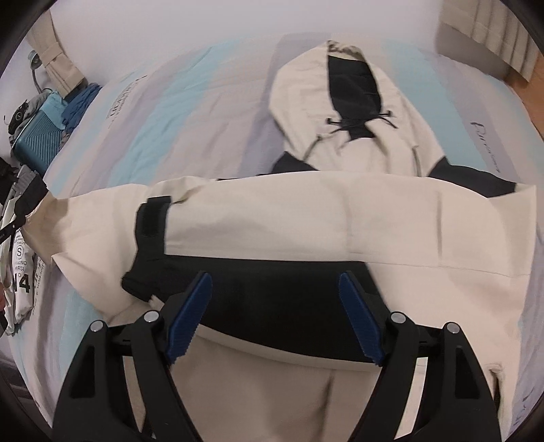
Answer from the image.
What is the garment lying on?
It is lying on a cloth with pale blue, grey and lilac stripes.
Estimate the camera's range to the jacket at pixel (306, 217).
Close to 17.7 cm.
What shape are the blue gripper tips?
Rounded, elongated pads
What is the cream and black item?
It is a hooded garment, like a jacket or sweatshirt.
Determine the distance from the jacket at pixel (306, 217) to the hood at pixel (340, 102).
It comes to 20.4 cm.
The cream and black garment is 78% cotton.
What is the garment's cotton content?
78%
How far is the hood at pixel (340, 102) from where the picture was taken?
Its depth is about 26.0 cm.
